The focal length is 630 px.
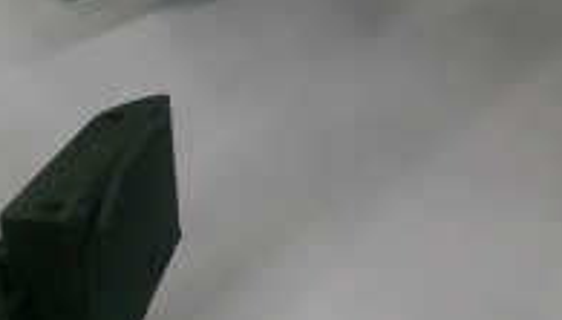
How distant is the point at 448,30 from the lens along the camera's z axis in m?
0.224

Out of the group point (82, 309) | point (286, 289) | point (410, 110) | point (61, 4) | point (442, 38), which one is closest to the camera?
point (82, 309)

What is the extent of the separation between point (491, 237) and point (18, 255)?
0.146 meters

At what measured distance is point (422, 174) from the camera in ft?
0.613

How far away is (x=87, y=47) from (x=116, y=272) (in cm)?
11.0

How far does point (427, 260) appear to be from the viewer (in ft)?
0.565

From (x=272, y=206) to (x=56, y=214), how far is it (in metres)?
0.101

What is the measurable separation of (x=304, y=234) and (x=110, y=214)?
9.5 centimetres

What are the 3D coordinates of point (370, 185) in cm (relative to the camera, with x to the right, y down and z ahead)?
(2.6, 0.7, 17.9)

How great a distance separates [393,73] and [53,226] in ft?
0.505

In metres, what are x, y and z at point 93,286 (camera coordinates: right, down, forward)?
(-0.020, 0.014, 0.071)

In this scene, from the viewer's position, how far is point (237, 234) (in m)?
0.159

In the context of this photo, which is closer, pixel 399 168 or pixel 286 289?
pixel 286 289

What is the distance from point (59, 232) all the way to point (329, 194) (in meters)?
0.112

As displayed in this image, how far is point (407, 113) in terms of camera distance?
19.7 centimetres

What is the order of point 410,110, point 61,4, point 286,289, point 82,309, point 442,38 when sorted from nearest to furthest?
point 82,309 < point 286,289 < point 61,4 < point 410,110 < point 442,38

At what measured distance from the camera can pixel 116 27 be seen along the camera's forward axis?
0.584 feet

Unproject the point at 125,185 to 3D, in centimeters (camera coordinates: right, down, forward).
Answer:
(-1.9, 0.3, 7.8)

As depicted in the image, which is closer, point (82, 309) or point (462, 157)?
point (82, 309)

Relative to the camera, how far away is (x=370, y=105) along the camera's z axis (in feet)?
0.636

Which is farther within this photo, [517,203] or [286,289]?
[517,203]

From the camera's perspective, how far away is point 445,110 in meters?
0.203

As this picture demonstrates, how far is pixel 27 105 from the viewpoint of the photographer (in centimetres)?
15.8
